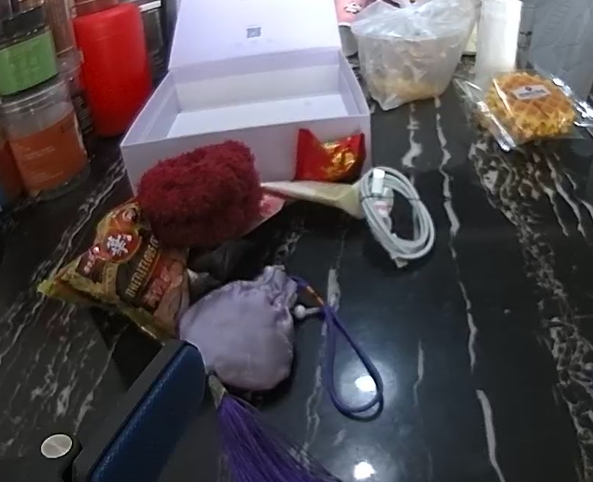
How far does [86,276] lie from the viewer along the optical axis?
0.746 feet

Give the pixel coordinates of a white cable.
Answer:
(403, 219)

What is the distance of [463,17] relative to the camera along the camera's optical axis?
49.6 centimetres

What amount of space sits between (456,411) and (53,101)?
43.5cm

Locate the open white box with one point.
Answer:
(250, 119)

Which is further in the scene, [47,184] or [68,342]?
[47,184]

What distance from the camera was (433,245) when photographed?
32.7 centimetres

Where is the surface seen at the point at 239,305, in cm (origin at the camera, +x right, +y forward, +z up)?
(-3.1, 25.4, -3.5)

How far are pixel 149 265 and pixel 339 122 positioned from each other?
21.2cm

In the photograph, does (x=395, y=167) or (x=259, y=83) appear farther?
(x=259, y=83)

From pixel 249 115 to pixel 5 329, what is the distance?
0.363m

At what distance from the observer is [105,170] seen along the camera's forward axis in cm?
48.6

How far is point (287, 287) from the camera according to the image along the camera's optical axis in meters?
0.276

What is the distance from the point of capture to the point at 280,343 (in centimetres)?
24.7

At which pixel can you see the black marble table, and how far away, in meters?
(564,296), 0.268 meters

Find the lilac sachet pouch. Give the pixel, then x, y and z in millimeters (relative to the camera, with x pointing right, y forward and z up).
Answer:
[245,332], at (-28, 245, -48)

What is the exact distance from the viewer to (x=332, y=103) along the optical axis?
0.552 meters

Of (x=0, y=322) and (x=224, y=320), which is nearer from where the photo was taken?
(x=224, y=320)

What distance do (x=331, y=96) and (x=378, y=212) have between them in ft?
0.980

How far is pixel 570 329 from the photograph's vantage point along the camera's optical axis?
0.246m

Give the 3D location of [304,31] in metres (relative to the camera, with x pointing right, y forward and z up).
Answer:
(0.002, 0.568, 0.267)
